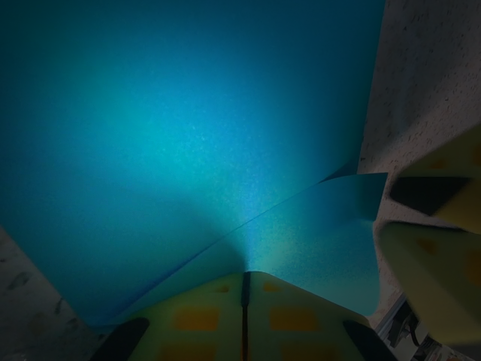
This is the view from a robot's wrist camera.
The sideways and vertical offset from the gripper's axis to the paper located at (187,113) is 1 cm to the left and 6 cm up.
